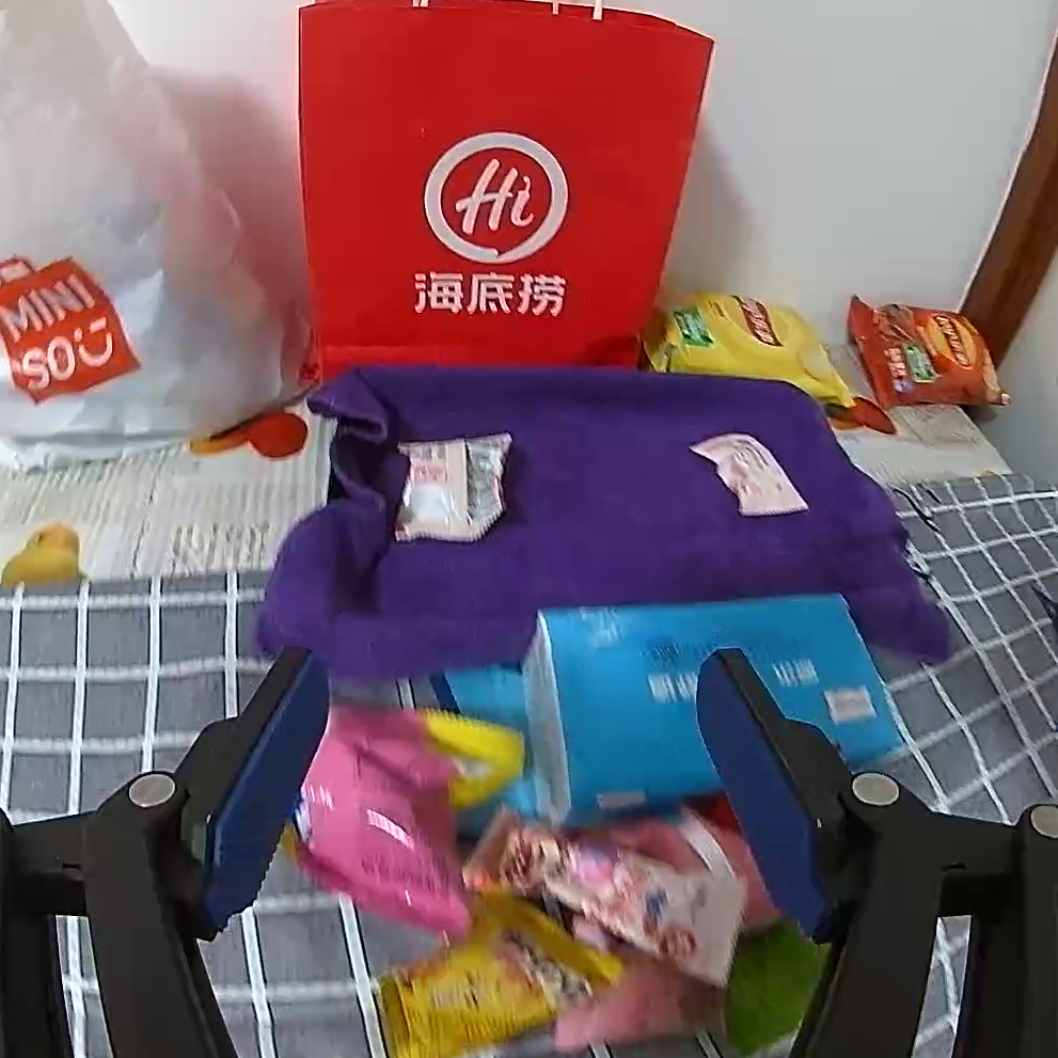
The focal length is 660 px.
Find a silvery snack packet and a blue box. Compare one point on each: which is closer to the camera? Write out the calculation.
Silvery snack packet: at (448, 483), depth ≈ 37.0 cm
Blue box: at (662, 696), depth ≈ 24.6 cm
Compare the depths: 24.6 < 37.0
Closer: blue box
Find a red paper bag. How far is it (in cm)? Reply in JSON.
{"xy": [492, 173], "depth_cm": 34.9}
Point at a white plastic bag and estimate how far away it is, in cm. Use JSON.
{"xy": [32, 227], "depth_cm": 25.3}
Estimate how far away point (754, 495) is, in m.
0.401
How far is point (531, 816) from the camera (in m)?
0.260
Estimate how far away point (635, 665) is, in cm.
25.5
